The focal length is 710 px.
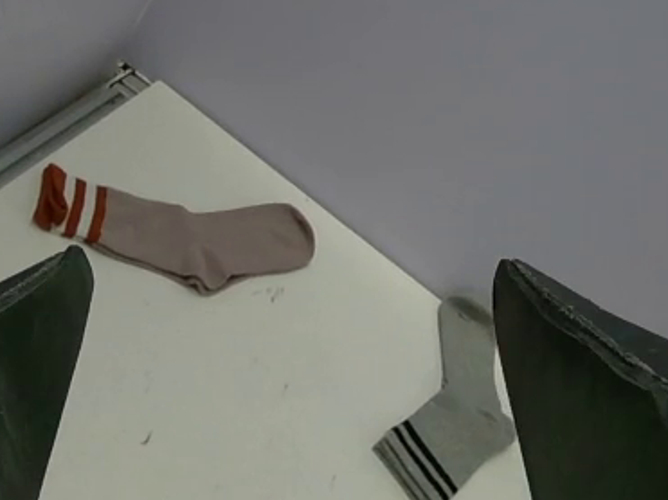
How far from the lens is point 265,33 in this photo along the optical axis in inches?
29.32

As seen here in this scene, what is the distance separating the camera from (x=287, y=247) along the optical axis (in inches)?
29.23

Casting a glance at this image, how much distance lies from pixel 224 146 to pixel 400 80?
0.215 meters

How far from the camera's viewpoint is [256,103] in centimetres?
79.3

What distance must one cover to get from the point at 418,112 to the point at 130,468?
449mm

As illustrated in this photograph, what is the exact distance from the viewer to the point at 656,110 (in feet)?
2.217

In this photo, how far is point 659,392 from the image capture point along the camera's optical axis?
0.082m

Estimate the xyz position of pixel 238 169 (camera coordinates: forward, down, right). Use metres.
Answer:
(0.787, -0.091, -0.107)

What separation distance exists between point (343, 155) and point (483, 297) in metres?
0.238

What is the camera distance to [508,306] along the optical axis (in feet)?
0.460

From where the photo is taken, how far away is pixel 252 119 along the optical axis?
2.641ft

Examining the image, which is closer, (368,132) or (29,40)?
(29,40)

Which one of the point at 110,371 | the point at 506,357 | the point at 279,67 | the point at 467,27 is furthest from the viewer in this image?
the point at 279,67

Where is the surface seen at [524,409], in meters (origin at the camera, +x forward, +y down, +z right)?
(0.130, 0.028, 0.034)

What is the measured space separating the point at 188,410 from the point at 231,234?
20.1 centimetres

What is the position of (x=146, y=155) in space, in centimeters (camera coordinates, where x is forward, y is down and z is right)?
(71.4, -9.7, -19.2)

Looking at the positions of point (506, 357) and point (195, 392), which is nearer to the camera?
point (506, 357)

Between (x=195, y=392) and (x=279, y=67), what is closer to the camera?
(x=195, y=392)

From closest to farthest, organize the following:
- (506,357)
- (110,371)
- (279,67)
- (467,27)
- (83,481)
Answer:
(506,357) → (83,481) → (110,371) → (467,27) → (279,67)

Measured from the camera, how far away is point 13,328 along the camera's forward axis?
11.3 cm

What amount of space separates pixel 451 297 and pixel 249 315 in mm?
293

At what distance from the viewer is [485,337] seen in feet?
2.747

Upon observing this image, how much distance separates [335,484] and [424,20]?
1.450ft
